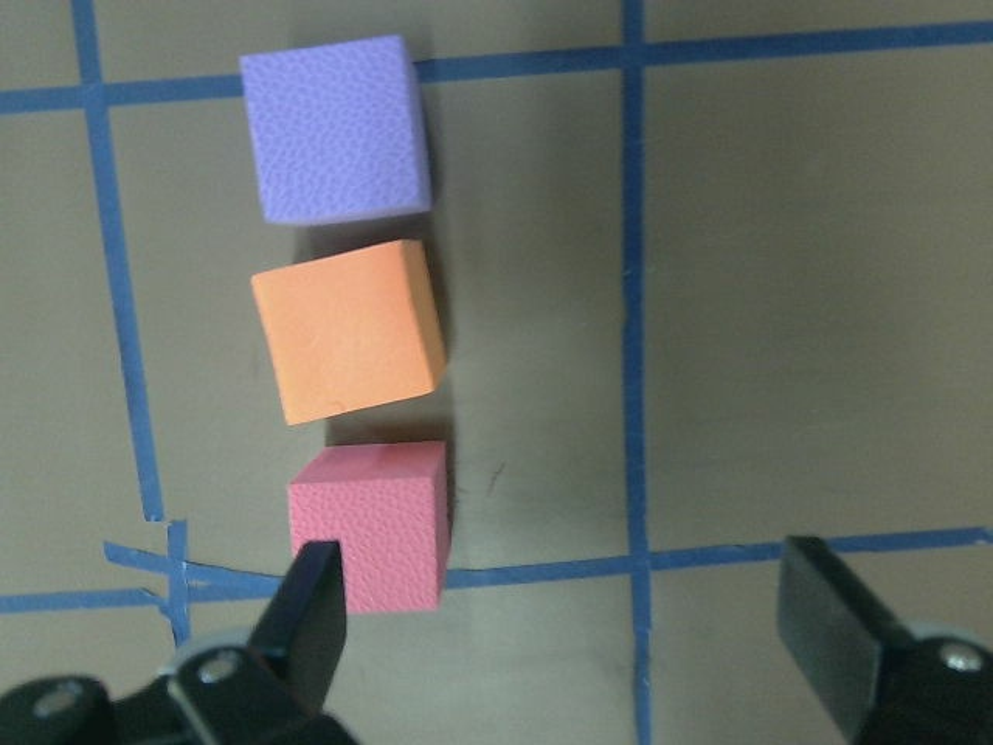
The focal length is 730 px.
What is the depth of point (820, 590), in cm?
12.4
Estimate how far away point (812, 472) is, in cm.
35.8
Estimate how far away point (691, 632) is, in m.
0.374
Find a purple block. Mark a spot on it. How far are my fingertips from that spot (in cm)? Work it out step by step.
Where the fingertips would meet: pixel (561, 546), depth ~ 15.9 cm
Purple block: pixel (335, 123), depth ~ 26.1 cm
Forward = object depth - fingertip depth = 26.1 - 15.9 = 10.2 cm
Right of the fingertips ~ -7.4 cm
Down from the fingertips ~ -12.7 cm
Distance = sqrt(forward**2 + right**2 + down**2) = sqrt(10.2**2 + (-7.4)**2 + (-12.7)**2) = 17.9 cm
